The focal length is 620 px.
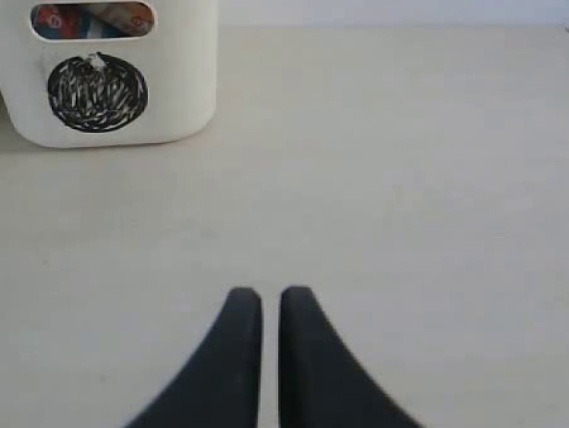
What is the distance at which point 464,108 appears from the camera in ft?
1.75

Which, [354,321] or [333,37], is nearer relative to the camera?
[354,321]

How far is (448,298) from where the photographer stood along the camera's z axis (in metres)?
0.36

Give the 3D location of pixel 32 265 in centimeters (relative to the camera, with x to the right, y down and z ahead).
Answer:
(-15.1, 3.0, 37.7)

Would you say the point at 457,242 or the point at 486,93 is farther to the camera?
the point at 486,93

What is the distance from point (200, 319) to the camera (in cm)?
34.7

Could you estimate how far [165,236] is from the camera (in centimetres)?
39.9

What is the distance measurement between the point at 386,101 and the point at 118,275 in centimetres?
28.5

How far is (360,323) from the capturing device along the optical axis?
0.35m

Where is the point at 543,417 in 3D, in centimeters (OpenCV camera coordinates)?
(12.3, 9.6, 30.8)

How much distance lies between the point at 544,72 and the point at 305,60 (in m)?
0.23

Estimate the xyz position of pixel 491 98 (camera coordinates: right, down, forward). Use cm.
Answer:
(18.3, -10.2, 54.8)

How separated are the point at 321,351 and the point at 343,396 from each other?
0.039 feet

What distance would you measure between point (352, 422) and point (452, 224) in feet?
1.16

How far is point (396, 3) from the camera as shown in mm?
652

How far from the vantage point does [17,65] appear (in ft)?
1.37

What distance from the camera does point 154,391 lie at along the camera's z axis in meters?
0.31

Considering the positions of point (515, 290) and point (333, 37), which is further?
point (333, 37)

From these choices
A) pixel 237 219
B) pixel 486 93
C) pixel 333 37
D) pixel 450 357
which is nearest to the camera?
pixel 450 357

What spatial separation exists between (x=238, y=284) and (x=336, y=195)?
0.351ft

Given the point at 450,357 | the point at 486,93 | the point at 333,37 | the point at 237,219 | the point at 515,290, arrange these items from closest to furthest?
the point at 450,357, the point at 515,290, the point at 237,219, the point at 486,93, the point at 333,37

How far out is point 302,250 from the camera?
392mm

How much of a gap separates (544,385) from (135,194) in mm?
274
